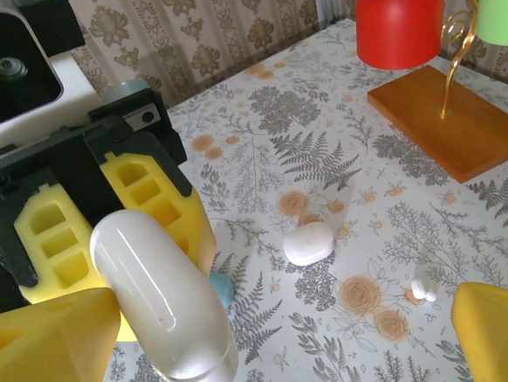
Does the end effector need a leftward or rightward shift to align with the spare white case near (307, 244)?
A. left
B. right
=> B. right
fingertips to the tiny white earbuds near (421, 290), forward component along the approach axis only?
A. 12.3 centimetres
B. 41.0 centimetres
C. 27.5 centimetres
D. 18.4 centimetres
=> D. 18.4 centimetres
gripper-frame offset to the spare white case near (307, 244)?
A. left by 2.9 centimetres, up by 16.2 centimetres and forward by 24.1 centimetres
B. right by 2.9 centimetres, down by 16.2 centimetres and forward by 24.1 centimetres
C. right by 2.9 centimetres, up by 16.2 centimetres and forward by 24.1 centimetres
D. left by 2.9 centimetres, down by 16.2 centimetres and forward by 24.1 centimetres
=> B. right by 2.9 centimetres, down by 16.2 centimetres and forward by 24.1 centimetres
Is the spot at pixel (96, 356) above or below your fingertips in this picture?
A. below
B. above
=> A. below
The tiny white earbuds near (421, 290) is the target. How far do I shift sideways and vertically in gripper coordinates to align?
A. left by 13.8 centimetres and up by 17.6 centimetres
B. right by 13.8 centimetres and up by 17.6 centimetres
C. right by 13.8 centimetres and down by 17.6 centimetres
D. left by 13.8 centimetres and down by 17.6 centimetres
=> C. right by 13.8 centimetres and down by 17.6 centimetres
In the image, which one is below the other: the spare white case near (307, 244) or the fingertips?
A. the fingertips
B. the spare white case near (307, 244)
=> A. the fingertips
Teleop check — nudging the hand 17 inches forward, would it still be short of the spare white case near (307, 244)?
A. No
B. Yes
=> A. No
